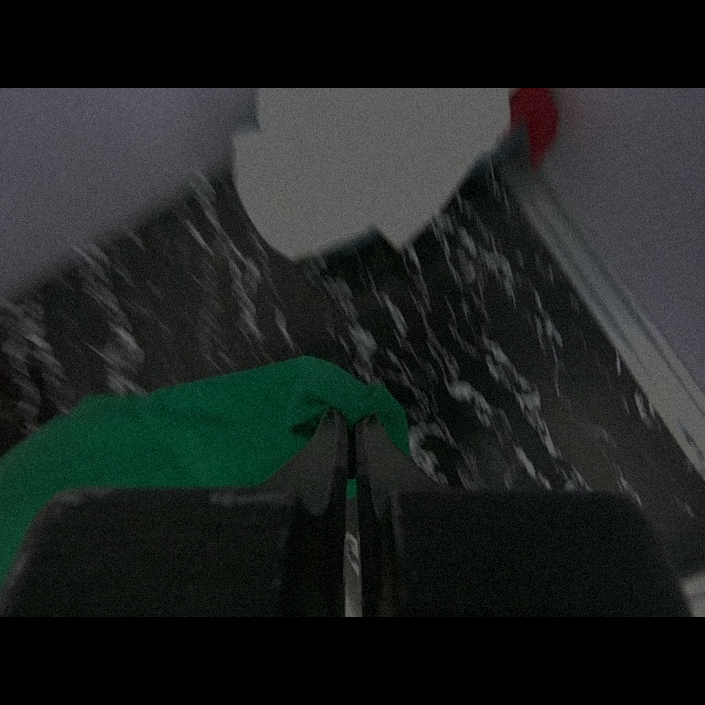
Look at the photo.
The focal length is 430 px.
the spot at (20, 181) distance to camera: 21.4 in.
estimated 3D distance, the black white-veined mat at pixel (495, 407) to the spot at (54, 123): 24.2 in.
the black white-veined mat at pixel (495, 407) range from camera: 20.0 in.
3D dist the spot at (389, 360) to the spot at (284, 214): 8.6 in.
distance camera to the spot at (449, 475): 19.9 in.
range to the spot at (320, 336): 22.4 in.
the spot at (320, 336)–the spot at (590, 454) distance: 13.8 in.
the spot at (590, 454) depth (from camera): 18.8 in.
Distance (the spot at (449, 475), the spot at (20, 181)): 25.6 in.
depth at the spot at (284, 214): 20.4 in.
